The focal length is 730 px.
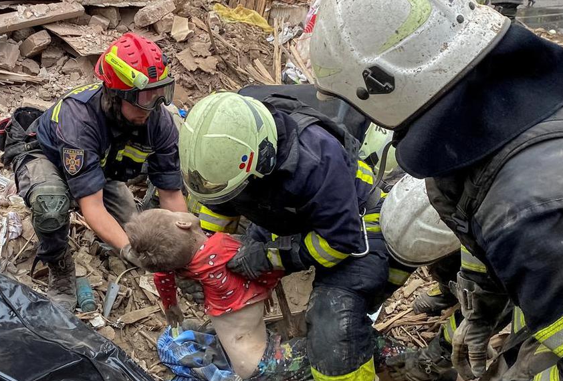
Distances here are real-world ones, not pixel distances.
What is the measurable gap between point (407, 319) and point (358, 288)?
3.87ft

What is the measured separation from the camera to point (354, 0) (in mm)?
1987

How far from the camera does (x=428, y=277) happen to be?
201 inches

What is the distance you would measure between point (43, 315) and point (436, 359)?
1795 millimetres

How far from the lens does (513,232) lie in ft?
5.90

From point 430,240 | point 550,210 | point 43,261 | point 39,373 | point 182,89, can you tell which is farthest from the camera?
point 182,89

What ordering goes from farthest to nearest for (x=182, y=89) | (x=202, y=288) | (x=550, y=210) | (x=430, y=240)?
(x=182, y=89)
(x=202, y=288)
(x=430, y=240)
(x=550, y=210)

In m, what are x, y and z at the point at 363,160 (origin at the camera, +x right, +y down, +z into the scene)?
(0.47, -0.18, 4.34)

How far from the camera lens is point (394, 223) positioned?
10.4 ft

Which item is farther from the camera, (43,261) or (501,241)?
(43,261)

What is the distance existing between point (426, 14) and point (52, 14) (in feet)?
17.7

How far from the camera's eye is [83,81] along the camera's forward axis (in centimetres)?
656

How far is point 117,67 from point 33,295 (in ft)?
4.69

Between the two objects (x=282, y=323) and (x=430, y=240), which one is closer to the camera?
(x=430, y=240)

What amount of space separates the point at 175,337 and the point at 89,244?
120 cm

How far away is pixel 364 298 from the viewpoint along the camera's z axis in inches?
140

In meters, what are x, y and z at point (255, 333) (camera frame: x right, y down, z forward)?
(-0.14, 0.75, 3.86)

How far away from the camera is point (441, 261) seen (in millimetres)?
3406

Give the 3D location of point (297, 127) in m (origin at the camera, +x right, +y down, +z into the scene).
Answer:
(0.07, -0.30, 3.47)

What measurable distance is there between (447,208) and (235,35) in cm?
594

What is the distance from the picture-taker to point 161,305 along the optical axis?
4.51 metres

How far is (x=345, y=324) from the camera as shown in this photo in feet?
11.2

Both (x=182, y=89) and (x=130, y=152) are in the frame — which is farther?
(x=182, y=89)
